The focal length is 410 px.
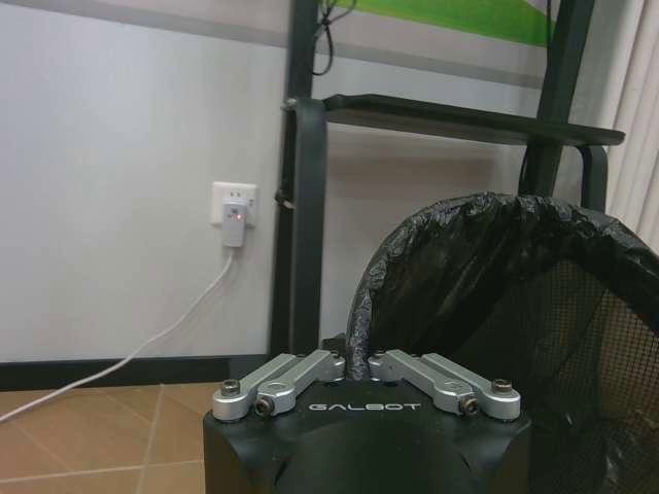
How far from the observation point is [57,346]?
80.4 cm

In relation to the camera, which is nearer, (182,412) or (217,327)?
(182,412)

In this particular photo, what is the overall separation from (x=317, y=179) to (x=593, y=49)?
710 millimetres

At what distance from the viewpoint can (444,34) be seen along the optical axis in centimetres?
82.7

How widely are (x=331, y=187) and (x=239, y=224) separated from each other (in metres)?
0.205

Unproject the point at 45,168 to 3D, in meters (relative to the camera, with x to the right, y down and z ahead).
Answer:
(-0.509, -0.150, 0.718)

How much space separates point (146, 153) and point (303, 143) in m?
0.364

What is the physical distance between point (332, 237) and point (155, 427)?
19.72 inches

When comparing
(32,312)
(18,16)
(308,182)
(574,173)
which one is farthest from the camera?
(574,173)

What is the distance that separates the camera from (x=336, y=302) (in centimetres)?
92.1

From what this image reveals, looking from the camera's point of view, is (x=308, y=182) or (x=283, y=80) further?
(x=283, y=80)

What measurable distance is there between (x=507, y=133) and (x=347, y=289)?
459 millimetres

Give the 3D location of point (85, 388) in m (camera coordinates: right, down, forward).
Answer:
(-0.503, 0.282, 0.828)

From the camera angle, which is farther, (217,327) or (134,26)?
(217,327)

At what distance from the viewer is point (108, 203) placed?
75.8 cm

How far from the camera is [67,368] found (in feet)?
2.662

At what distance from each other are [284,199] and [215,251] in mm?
255

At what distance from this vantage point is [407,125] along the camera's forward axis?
0.655 meters

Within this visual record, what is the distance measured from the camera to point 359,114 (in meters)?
0.588

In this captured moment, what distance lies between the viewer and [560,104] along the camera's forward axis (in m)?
0.806

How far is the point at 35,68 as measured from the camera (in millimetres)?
677

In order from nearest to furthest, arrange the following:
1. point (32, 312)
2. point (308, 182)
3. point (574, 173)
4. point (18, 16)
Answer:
1. point (308, 182)
2. point (18, 16)
3. point (32, 312)
4. point (574, 173)

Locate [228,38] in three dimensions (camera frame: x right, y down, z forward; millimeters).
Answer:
(-187, -390, 735)
